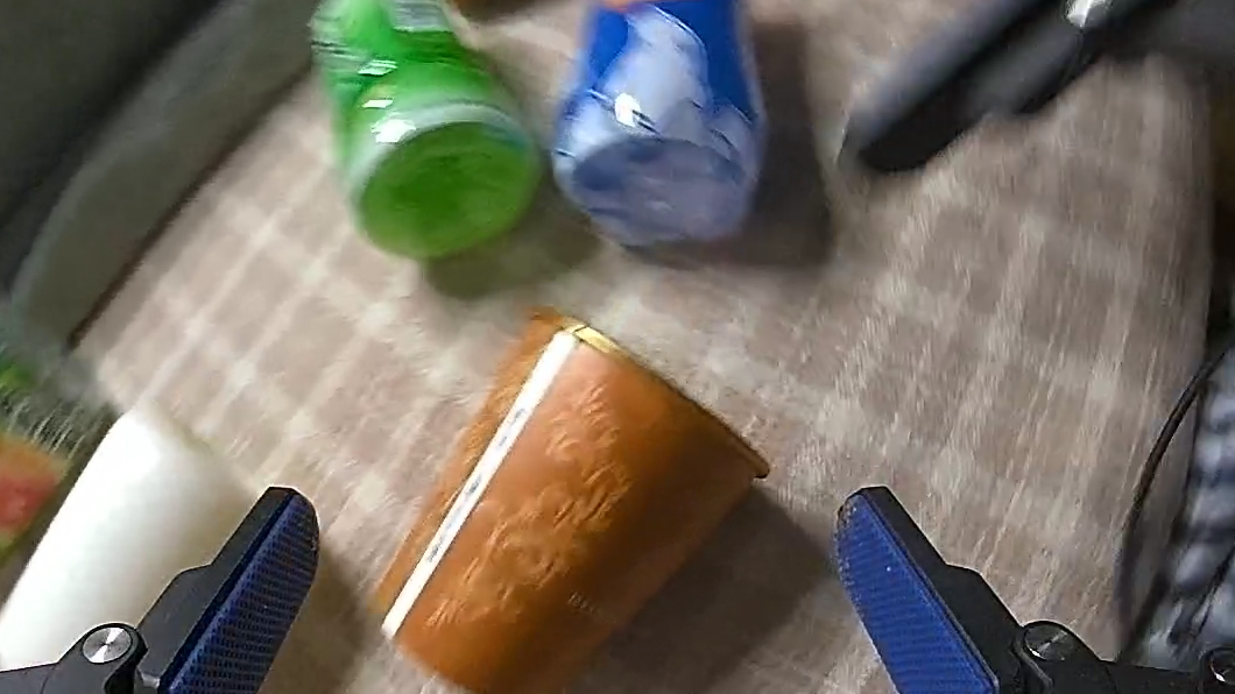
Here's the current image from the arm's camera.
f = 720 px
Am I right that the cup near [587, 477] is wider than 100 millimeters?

nope

